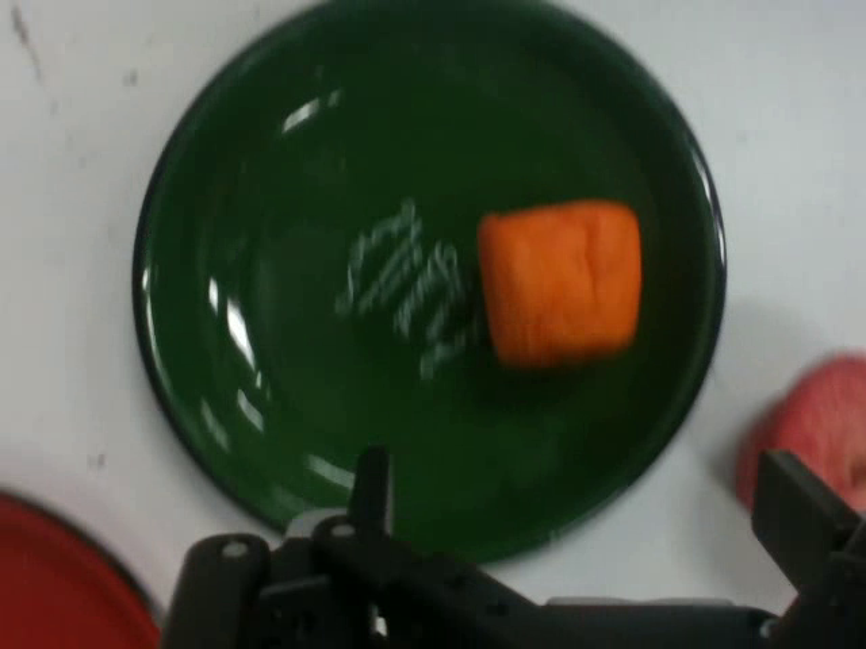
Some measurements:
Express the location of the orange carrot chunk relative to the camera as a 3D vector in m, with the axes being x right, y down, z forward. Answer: (0.043, -0.020, 0.280)
